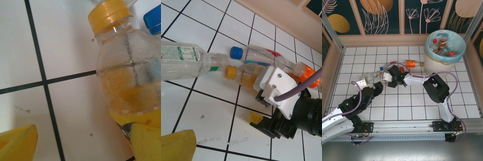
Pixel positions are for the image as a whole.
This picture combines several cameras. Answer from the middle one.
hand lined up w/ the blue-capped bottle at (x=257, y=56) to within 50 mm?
Yes

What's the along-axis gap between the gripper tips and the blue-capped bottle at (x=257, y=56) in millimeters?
287

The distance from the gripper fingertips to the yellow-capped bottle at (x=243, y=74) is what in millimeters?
213

